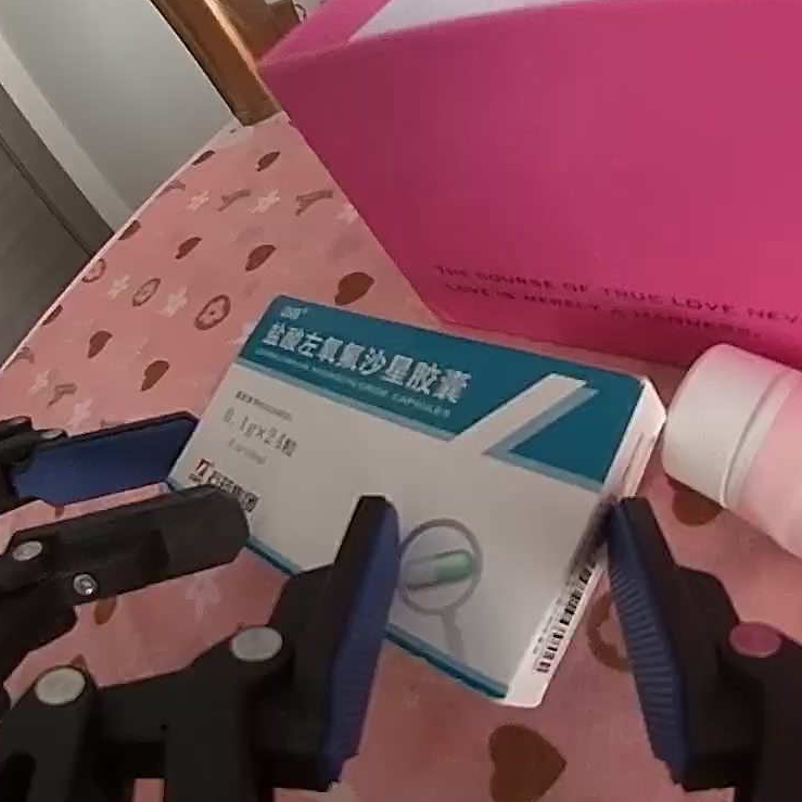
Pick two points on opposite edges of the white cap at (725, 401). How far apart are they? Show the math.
Physical size ≈ 3.1 cm
Opposite edges: (685, 485), (749, 353)
Size in the image = √((749 - 685)² + (485 - 353)²) = 147 px
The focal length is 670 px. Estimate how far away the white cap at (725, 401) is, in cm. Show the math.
Distance from the camera = focal length × physical size / size in the image = 670 × 3.1 / 147 = 14.1 cm
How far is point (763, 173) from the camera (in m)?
0.110
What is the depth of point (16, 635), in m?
0.092
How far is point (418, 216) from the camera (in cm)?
17.8
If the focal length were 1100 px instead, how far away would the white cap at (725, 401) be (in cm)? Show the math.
Distance from the camera = focal length × physical size / size in the image = 1100 × 3.1 / 147 = 23.2 cm
